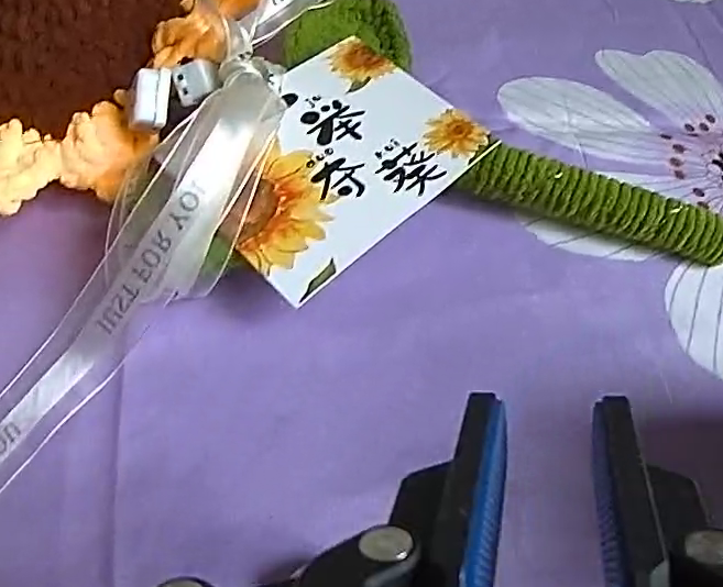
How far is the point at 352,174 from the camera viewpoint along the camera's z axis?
0.252 m

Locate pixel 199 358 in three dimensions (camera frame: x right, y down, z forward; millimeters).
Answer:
(-58, 23, 236)

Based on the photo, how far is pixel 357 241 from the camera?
0.237 m

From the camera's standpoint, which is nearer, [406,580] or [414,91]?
[406,580]

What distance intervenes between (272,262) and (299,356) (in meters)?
0.034

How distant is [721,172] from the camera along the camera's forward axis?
29.5 cm

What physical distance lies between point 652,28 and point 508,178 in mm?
214

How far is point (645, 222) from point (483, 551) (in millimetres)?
206

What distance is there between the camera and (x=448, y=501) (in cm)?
9.2

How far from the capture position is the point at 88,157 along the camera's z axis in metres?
0.258

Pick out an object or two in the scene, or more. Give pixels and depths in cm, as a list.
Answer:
- green stem (599,200): 25.5 cm
- purple floral tablecloth (289,410): 22.4 cm
- crocheted sunflower (48,54): 25.1 cm
- printed card (358,179): 25.1 cm

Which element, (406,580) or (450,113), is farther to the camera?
(450,113)

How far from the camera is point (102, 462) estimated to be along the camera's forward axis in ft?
0.693

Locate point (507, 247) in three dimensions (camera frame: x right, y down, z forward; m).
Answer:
(0.059, -0.018, 0.266)

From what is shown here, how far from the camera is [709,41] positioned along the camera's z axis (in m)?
0.376

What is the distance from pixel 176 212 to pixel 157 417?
67mm

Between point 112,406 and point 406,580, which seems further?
point 112,406

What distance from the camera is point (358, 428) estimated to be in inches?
8.65
